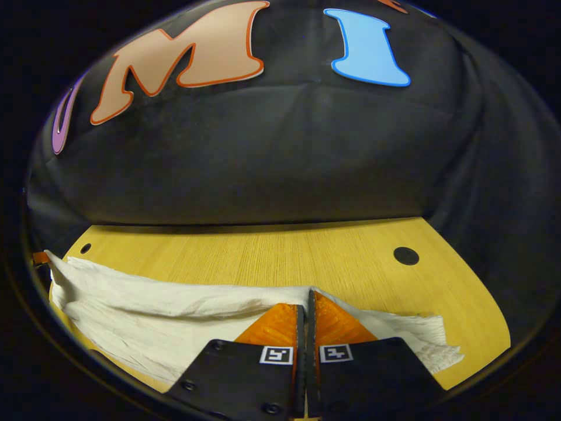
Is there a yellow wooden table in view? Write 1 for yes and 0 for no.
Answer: 1
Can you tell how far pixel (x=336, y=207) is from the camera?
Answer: Close to 14.8in.
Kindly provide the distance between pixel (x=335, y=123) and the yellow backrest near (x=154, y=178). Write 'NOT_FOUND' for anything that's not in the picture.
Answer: NOT_FOUND
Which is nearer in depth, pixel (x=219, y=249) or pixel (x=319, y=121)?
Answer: Pixel (x=319, y=121), I think.
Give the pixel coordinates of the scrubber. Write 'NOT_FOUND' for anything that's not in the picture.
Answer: NOT_FOUND
